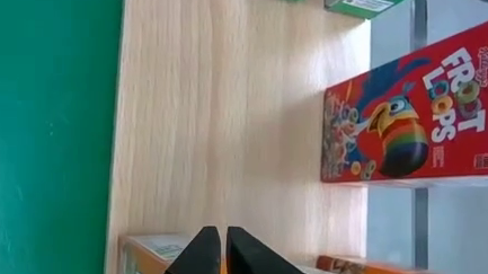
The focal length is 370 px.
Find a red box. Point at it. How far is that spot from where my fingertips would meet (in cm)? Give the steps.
Where the fingertips would meet: pixel (231, 247), depth: about 10.9 cm
Red box: pixel (446, 116), depth: about 18.3 cm
Forward = object depth - fingertip depth = 18.3 - 10.9 = 7.4 cm
Right of the fingertips: about 11.5 cm
Down from the fingertips: about -5.2 cm
Straight-line distance = sqrt(forward^2 + right^2 + down^2) = sqrt(7.4^2 + 11.5^2 + (-5.2)^2) = 14.6 cm
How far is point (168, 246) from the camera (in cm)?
18.5
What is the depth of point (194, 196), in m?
0.237
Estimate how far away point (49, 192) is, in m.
0.248
